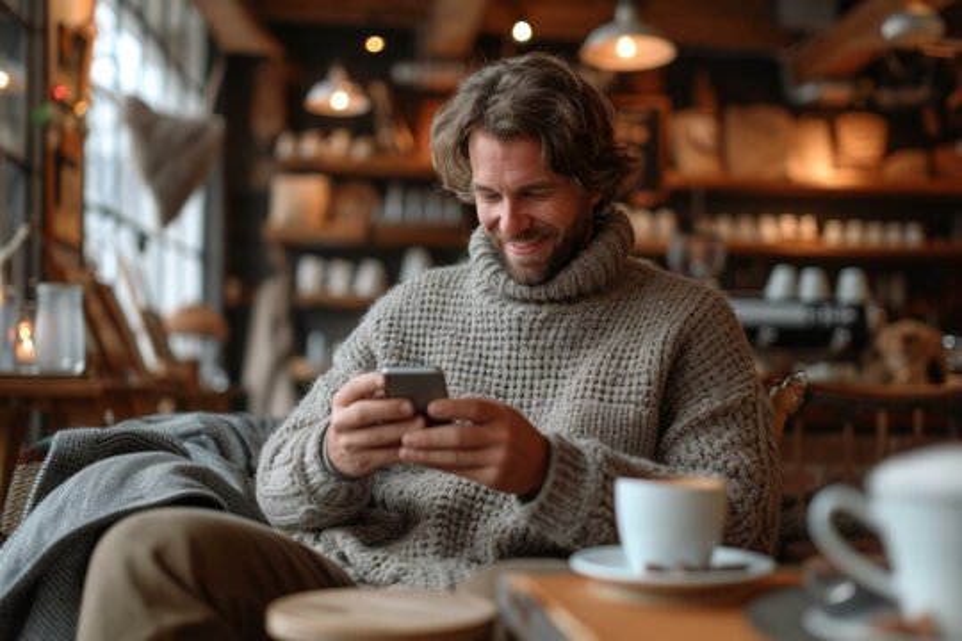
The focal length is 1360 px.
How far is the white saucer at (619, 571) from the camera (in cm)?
111.0
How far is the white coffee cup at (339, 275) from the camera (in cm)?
695.7
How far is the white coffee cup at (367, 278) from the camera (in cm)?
694.9
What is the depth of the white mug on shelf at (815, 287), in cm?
651.6
